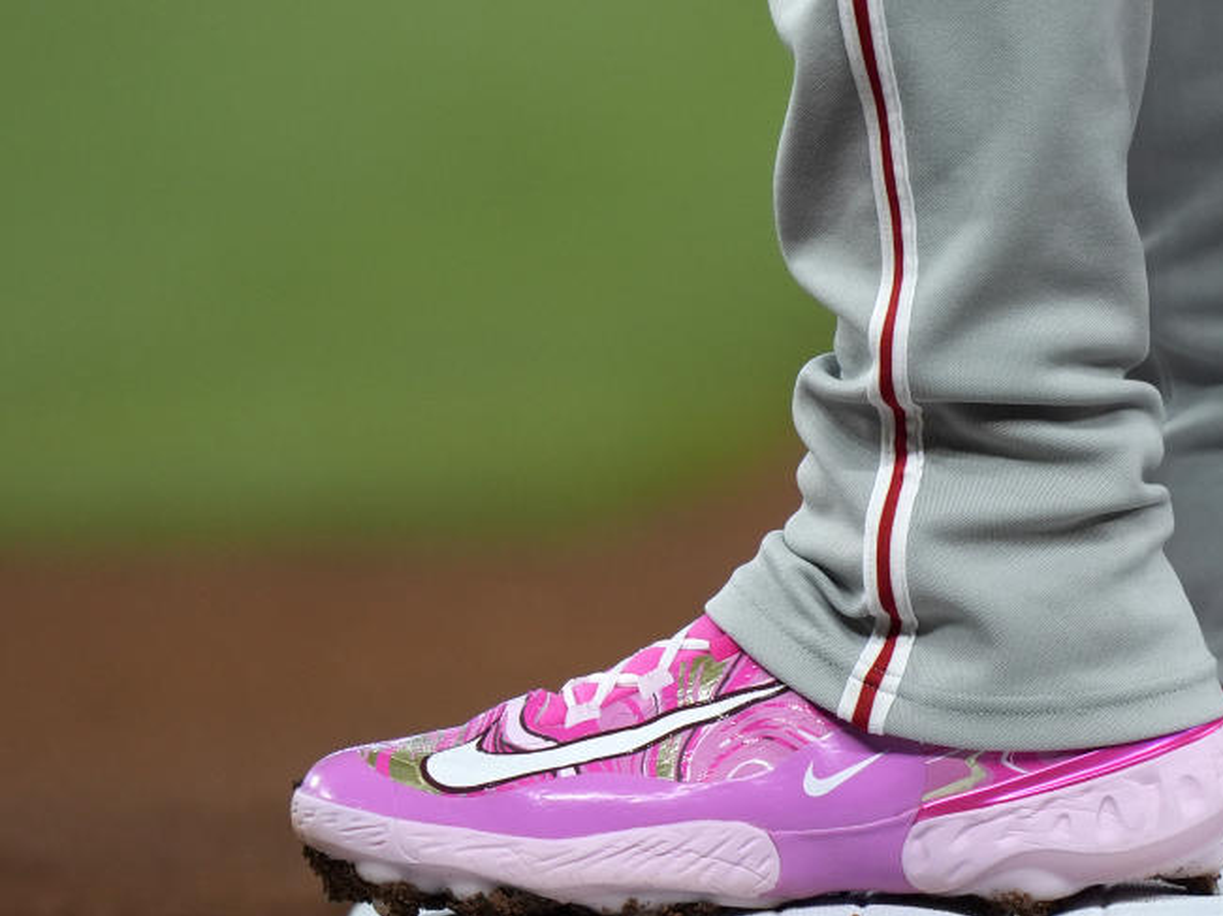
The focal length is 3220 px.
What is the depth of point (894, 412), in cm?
107.7
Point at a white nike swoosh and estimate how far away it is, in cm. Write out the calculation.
Position in the image: (578, 753)
Edge pixels: (428, 779), (781, 693)
Apparent span = sqrt((781 - 428)^2 + (779 - 693)^2) = 363 px
Physical span: about 12.6 cm
Depth = focal length * physical span / apparent span = 3220 * 12.6 / 363 = 111.8 cm
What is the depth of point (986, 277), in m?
1.054
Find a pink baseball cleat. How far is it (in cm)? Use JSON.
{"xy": [744, 805], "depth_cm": 109.3}
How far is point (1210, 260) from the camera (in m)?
1.234
